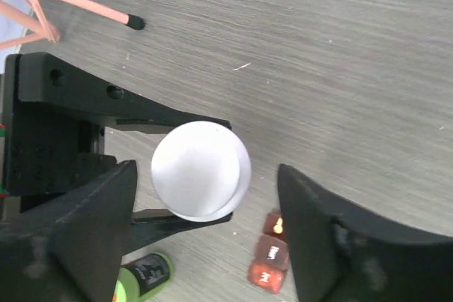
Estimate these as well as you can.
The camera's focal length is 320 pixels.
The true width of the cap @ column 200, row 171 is 0.04 meters.
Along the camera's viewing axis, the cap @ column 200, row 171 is 0.14 meters out.
